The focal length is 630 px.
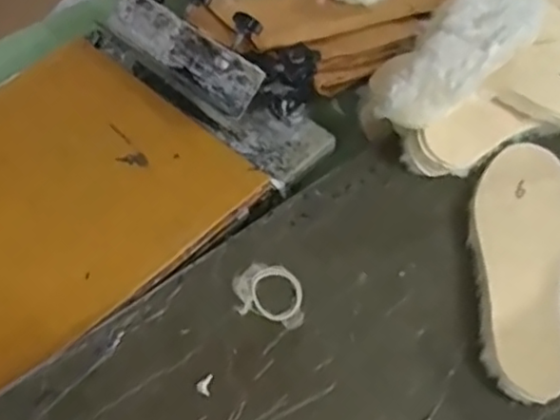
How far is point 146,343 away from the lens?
577mm

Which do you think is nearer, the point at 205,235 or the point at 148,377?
the point at 148,377

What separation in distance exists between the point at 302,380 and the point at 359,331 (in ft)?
0.239

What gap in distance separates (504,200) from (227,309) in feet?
0.993

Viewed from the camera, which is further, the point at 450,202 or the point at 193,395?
the point at 450,202

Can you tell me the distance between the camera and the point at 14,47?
883 millimetres

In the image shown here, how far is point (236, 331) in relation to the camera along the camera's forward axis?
59.1cm

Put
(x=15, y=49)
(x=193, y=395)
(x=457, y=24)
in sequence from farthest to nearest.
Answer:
(x=15, y=49) → (x=457, y=24) → (x=193, y=395)

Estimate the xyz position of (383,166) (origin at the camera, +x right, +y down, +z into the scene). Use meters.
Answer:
(0.111, -0.048, 0.706)

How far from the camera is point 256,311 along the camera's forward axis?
0.603m

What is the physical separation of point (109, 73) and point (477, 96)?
0.443 meters

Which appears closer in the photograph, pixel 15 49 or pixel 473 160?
pixel 473 160

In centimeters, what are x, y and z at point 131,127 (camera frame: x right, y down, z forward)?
(-17.8, -9.9, 74.0)

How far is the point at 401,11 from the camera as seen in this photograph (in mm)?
804

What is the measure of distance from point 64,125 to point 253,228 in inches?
10.49

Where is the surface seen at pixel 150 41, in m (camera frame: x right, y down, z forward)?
(-0.158, -0.207, 0.752)

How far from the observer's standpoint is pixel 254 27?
669mm

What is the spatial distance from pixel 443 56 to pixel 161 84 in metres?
0.341

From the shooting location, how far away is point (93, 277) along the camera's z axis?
62.6 cm

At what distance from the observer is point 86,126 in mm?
724

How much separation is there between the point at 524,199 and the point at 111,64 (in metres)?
0.515

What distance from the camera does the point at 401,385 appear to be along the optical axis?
1.909 feet

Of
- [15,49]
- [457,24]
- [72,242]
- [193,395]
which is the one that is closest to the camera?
[193,395]
